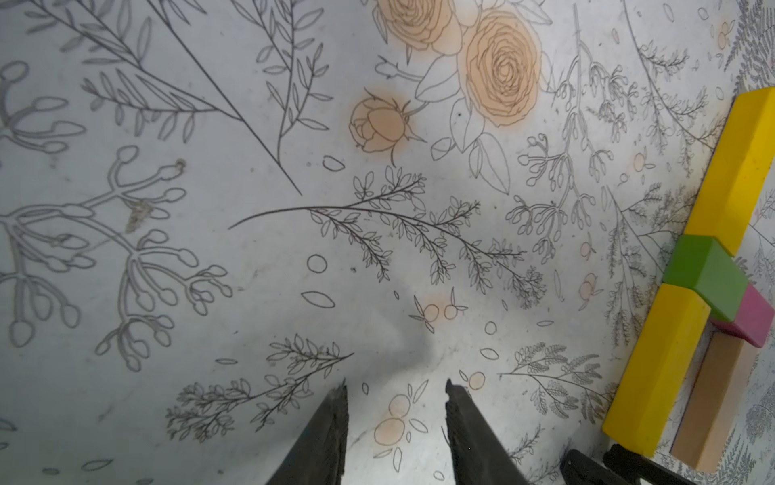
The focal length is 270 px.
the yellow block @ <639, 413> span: 9cm
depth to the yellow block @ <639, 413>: 15cm
